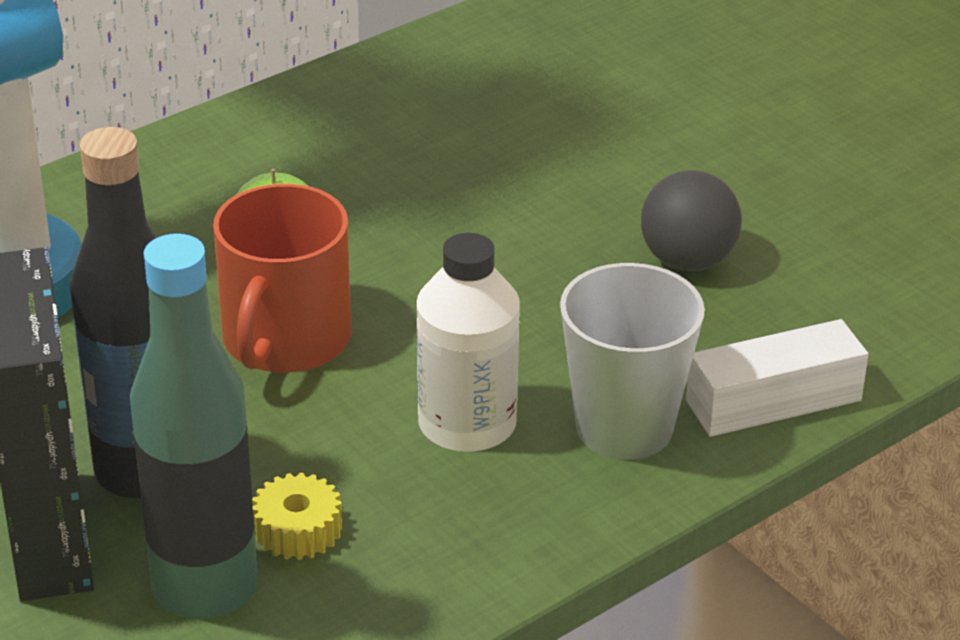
* **true distance the bottle near (467, 349) to the cup near (629, 381):** 0.3 ft.
* **true distance the ball near (691, 220) to the surface at (66, 373):** 1.3 ft.
* **true distance the surface at (185, 453) to the surface at (807, 224):** 1.8 ft.
* **true distance the surface at (131, 21) to the surface at (48, 386):** 5.2 ft.
* **true distance the surface at (106, 389) to the surface at (125, 434):** 0.1 ft.
* **the surface at (185, 453) z-depth:** 3.9 ft.
